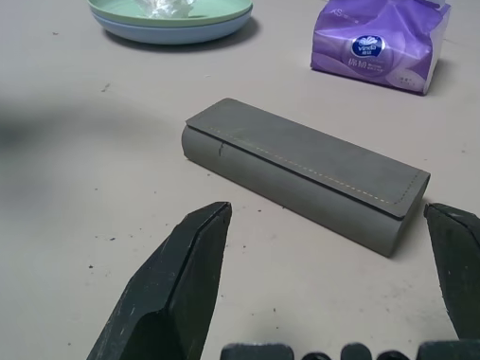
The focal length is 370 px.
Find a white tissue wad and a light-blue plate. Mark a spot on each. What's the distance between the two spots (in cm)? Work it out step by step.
White tissue wad: at (160, 2), depth ≈ 40.3 cm
Light-blue plate: at (198, 34), depth ≈ 38.8 cm
Gap across the image ≈ 6.2 cm
Depth gap = 40.3 - 38.8 = 1.5 cm
Total distance = √(gap across the image² + depth gap²) = √(6.2² + 1.5²) = 6.4 cm
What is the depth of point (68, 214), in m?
0.205
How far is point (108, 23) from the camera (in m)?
0.385
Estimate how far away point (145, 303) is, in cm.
7.6
